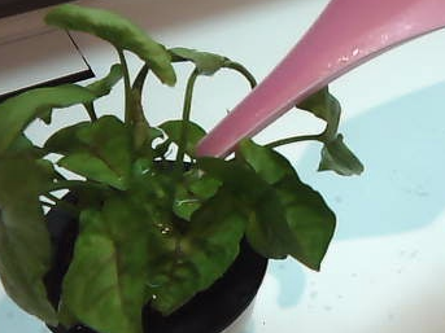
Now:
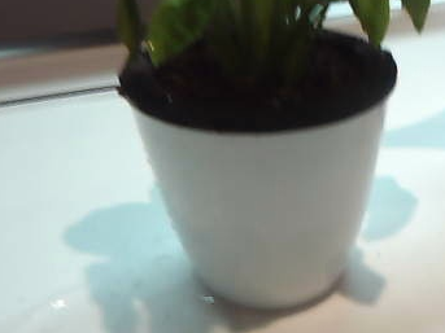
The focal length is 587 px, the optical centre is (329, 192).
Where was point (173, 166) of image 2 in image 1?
out of view
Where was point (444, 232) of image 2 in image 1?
[319, 289]
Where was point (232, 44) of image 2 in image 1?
hidden
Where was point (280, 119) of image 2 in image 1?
out of view
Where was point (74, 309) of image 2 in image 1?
out of view
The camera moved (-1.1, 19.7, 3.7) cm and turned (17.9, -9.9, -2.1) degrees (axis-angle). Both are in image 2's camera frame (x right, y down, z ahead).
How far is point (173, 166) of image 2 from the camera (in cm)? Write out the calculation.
In image 1: out of view, so can't triangulate
Estimated depth ≈ 26.3 cm
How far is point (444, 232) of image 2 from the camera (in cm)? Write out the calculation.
In image 1: (319, 289)
Lens distortion: small
Without the rotation = (319, 289) rotated by (-17.9, 9.9, 2.1) degrees = (419, 499)
Shift in y = 499 - 232 = 267 px
Pixels from centre = 499 - 192 = 307 px
Depth = (focal length × move down - pixels from centre × move ahead) / shift = (587 × 19.7 - 307 × 3.7) / 267 = (11563.9 - 1135.9) / 267 = 10428 / 267 = 39.1 cm
